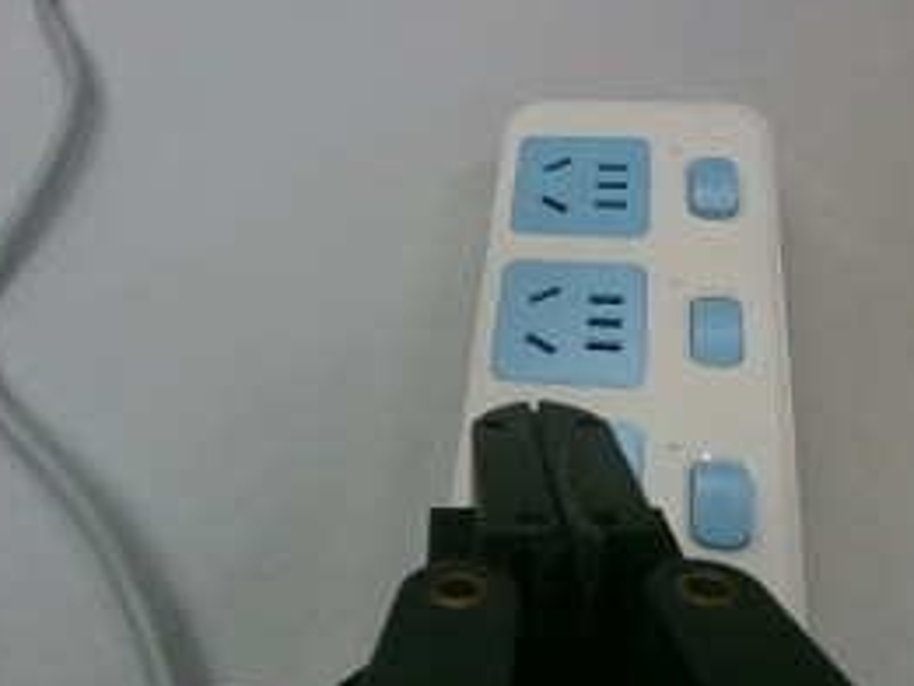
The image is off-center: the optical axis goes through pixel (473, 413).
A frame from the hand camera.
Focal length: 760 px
Input: Give the position of the white power strip in the camera frame (x forward, y right, z up), in cm.
Output: 18.0, 3.7, 2.5
Input: Could you estimate the x, y, z coordinates of the blue switch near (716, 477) relative to the camera? I'd like them in cm, and the axes are x forward, y right, z up.
Output: 16.0, 5.1, -1.3
